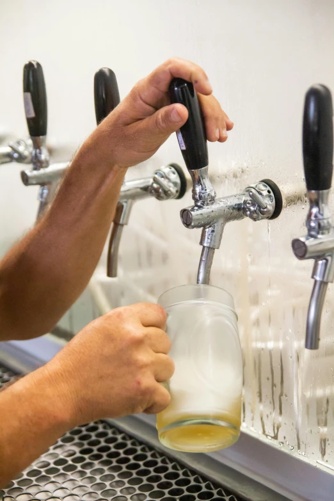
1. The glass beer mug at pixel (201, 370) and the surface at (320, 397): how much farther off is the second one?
roughly 6.6 inches
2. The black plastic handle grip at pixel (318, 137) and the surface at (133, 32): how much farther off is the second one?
roughly 15.9 inches
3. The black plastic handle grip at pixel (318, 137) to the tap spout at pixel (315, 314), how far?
roughly 6.3 inches
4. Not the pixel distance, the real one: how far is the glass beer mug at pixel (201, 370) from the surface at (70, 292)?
roughly 15.7 inches
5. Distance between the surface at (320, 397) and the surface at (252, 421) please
roughly 5.5 inches
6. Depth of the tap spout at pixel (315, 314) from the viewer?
roughly 30.0 inches
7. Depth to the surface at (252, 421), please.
roughly 41.4 inches
